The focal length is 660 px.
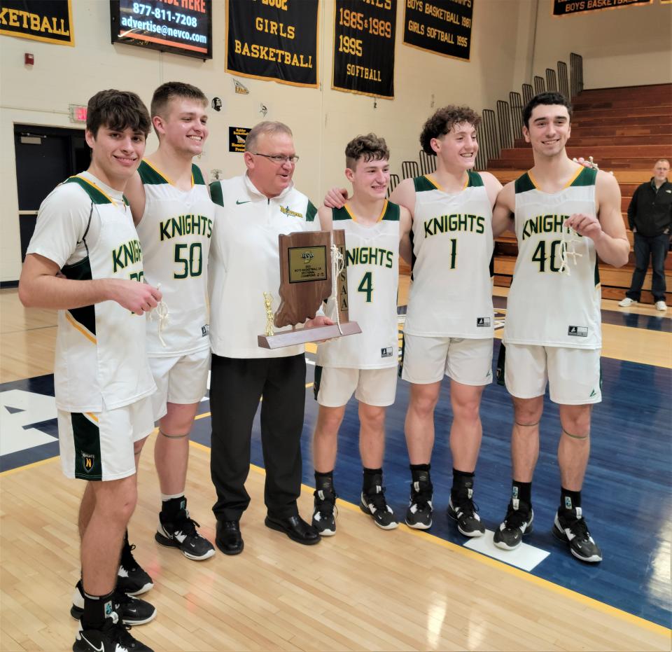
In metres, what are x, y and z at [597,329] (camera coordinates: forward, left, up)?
(2.85, -1.12, -0.02)

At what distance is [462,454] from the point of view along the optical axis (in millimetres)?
3100

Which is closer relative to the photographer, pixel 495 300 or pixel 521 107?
pixel 495 300

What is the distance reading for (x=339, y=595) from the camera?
8.33 feet

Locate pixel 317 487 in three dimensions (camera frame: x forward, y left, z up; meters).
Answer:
(3.09, 0.09, -0.75)

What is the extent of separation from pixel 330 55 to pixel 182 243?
10.4 meters

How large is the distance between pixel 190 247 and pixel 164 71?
840 cm

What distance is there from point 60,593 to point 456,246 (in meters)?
2.16

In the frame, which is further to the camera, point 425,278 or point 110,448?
point 425,278

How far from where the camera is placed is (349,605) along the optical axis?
2480mm

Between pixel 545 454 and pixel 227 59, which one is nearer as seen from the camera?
pixel 545 454

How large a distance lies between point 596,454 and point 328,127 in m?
9.48

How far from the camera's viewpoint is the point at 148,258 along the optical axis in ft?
8.39

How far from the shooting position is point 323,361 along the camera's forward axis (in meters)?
2.99

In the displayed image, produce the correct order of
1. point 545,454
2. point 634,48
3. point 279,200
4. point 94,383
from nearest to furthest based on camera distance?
point 94,383 < point 279,200 < point 545,454 < point 634,48

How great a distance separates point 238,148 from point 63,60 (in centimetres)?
310

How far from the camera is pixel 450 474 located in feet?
12.2

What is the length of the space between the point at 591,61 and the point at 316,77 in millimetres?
7099

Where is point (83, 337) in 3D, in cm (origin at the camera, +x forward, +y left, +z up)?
(204, 78, -3)

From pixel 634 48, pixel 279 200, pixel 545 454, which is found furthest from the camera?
pixel 634 48

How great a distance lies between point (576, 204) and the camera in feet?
9.07

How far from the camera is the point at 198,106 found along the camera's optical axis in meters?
2.61

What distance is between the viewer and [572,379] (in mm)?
2820
